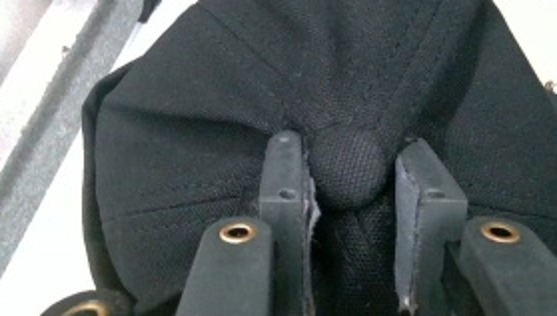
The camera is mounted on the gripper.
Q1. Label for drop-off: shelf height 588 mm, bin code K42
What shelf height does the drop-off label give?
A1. 588 mm

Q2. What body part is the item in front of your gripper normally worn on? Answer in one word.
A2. Head

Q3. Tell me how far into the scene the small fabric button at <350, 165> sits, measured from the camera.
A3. approx. 9.3 cm

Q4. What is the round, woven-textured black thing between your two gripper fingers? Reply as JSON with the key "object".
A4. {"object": "button"}

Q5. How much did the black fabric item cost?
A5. I can't tell its price from the photo.

